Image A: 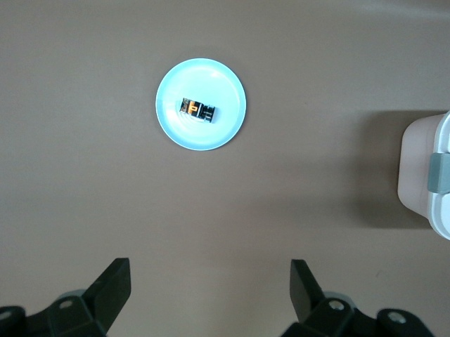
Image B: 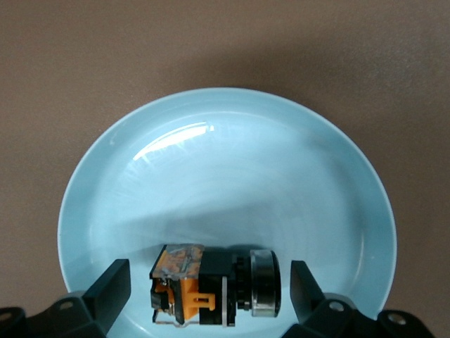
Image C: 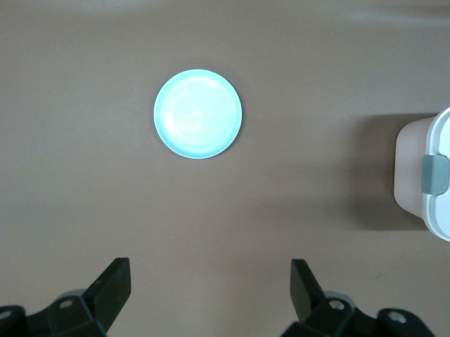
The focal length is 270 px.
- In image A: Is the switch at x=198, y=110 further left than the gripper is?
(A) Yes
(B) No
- A
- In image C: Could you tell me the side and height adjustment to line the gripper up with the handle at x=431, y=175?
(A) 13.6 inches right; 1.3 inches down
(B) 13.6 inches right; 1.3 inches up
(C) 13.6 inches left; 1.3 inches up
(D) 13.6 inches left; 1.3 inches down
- B
